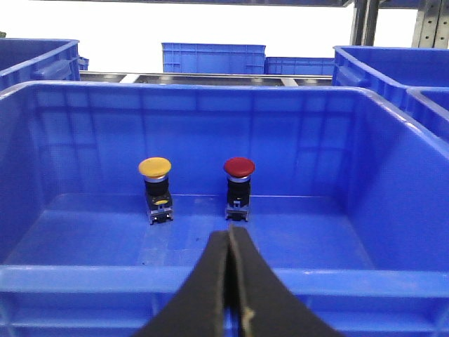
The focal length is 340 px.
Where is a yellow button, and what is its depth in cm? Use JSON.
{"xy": [156, 166], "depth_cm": 39.7}
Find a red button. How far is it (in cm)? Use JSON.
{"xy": [237, 166], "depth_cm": 40.1}
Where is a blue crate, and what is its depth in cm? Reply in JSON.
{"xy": [183, 57], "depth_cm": 109.6}
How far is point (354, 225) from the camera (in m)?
0.407
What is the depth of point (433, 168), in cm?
27.1
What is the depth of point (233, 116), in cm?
41.9
